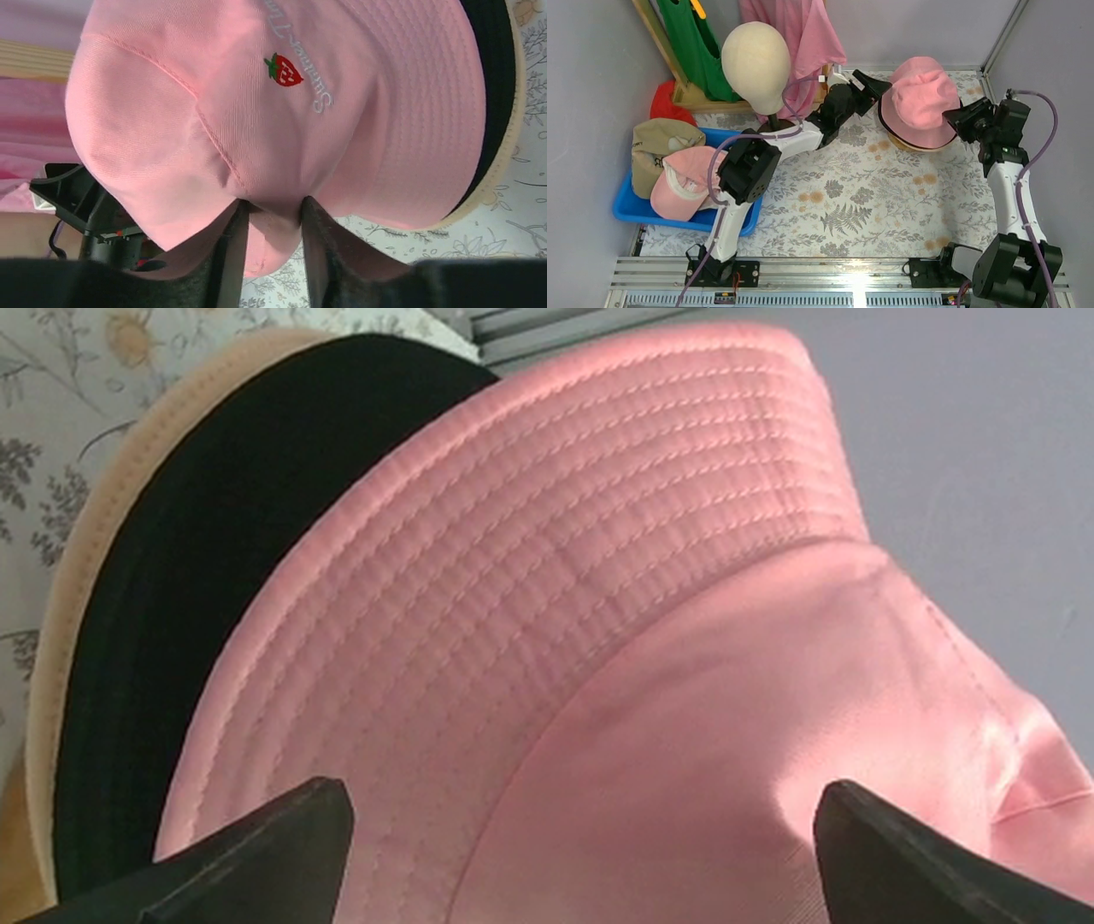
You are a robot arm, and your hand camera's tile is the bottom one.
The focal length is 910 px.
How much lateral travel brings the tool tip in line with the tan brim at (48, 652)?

Roughly 10.8 cm to the left for the tan brim at (48, 652).

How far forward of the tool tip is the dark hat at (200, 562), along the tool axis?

Approximately 6.1 cm.

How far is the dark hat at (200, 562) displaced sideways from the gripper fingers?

Looks like 8.0 cm to the left.

